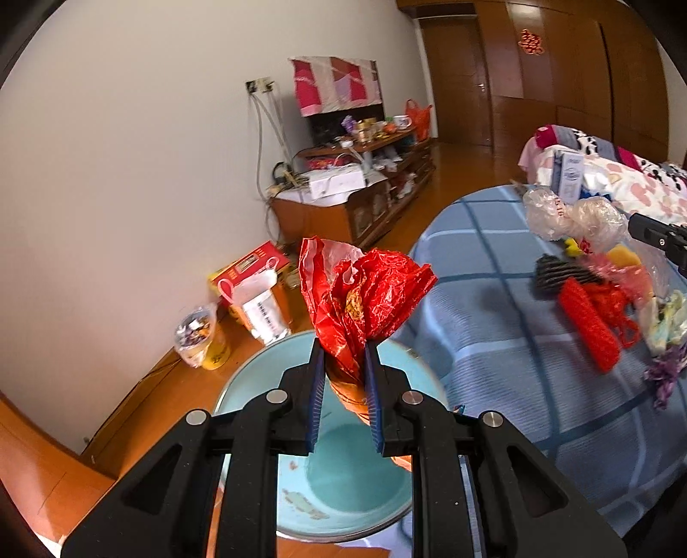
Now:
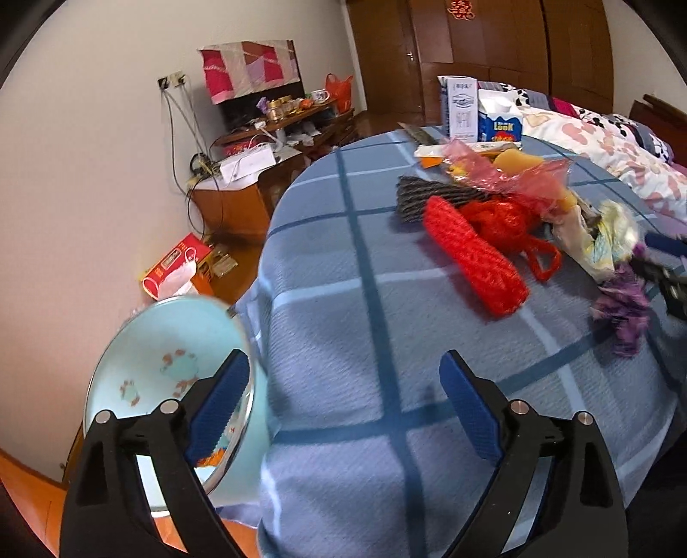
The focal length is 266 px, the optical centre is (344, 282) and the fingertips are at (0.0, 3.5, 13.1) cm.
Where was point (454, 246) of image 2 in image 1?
[582, 319]
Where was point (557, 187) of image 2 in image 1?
[649, 286]
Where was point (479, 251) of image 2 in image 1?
[598, 326]
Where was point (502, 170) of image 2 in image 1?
[613, 263]
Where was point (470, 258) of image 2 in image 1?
[592, 330]
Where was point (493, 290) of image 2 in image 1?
[605, 355]
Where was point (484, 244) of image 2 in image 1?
[601, 321]
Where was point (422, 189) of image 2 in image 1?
[559, 268]
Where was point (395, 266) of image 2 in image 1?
[543, 329]
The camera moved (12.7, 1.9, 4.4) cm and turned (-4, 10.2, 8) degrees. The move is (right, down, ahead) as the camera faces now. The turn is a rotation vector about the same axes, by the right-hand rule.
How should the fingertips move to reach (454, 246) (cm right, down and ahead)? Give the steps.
Match in image 1: (582, 319)
Lens distortion: too large to triangulate
Estimated depth ≈ 18.3 cm
Right of the camera ≈ 8.2 cm
Down from the camera ≈ -2.7 cm
From the fingertips = (right, down, depth) - fingertips = (8.2, -2.7, 18.3) - (0.0, 3.5, 13.1) = (8.2, -6.2, 5.2) cm
Between the fingers? no
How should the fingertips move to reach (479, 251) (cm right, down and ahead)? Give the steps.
Match in image 1: (598, 326)
Lens distortion: too large to triangulate
Estimated depth ≈ 16.6 cm
Right of the camera ≈ 9.3 cm
Down from the camera ≈ -2.2 cm
From the fingertips = (right, down, depth) - fingertips = (9.3, -2.2, 16.6) - (0.0, 3.5, 13.1) = (9.3, -5.7, 3.5) cm
Between the fingers? no
